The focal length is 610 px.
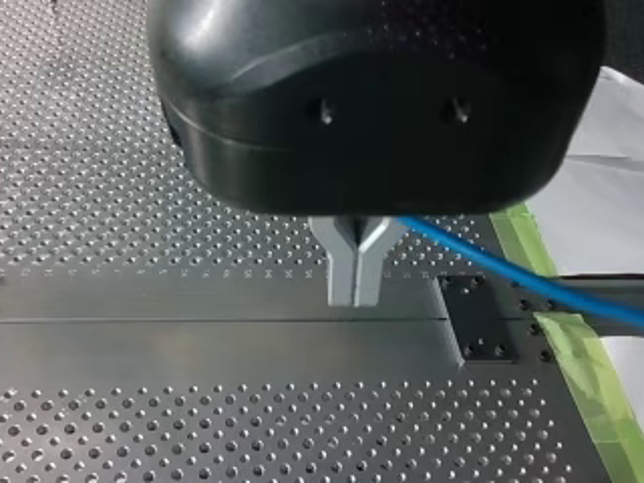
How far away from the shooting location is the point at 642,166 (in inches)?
32.16

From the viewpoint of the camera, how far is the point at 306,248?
62.0 centimetres

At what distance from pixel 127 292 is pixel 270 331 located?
0.13 m

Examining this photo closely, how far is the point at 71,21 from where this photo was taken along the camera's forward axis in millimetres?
844

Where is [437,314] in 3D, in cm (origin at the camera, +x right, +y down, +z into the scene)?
(11.1, 7.0, 58.6)

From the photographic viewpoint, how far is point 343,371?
0.53m

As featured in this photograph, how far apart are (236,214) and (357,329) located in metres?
0.18

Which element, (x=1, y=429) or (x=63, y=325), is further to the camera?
(x=63, y=325)

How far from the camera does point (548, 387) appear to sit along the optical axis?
1.801 feet

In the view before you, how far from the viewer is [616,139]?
85.2 cm

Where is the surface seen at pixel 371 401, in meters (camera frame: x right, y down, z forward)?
(0.041, 0.134, 0.511)

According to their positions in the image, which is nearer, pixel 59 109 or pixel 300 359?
pixel 300 359

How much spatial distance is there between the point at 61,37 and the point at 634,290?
76.5cm

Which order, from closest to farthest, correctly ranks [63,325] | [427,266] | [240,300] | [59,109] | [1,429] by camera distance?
[1,429], [63,325], [240,300], [427,266], [59,109]

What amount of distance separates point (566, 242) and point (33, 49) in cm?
69.4

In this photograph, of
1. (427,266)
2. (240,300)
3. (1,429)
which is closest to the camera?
(1,429)

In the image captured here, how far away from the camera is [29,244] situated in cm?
57.1

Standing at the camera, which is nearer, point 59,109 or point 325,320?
point 325,320

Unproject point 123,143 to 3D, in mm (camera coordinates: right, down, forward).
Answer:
(-223, -110, 688)

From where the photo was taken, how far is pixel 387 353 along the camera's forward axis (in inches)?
21.53

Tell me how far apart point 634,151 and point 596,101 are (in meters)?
0.12

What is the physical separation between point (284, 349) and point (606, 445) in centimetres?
28.4

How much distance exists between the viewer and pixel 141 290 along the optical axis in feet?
1.82
